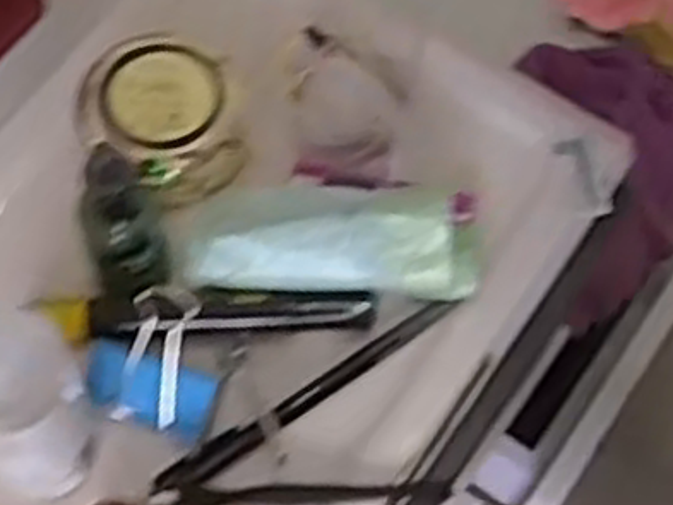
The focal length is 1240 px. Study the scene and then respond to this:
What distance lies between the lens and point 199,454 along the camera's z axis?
1.544 feet

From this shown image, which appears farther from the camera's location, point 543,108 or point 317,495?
point 543,108

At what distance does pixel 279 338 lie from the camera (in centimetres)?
49.4

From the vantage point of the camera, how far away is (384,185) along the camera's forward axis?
20.53 inches

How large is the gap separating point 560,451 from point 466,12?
43.1 centimetres

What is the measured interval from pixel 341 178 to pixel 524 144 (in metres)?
0.081

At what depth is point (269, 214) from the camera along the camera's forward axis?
0.493m

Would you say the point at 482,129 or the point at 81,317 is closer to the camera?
the point at 81,317

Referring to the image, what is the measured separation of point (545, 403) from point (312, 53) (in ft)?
0.979

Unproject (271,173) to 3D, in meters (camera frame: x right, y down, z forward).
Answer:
(-0.027, -0.033, 0.524)

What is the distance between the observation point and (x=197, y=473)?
46.7 cm

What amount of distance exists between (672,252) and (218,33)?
12.99 inches

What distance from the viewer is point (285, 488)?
466mm

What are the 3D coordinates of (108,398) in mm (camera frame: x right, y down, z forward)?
(-86, 55, 471)

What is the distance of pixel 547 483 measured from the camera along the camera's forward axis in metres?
0.728

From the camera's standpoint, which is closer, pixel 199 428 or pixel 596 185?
pixel 199 428

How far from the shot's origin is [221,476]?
1.534ft

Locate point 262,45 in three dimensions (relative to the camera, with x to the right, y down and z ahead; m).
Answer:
(-0.032, -0.090, 0.539)

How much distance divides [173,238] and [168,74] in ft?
0.228

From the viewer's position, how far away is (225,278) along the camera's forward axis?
0.491m

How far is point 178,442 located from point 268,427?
0.034 m
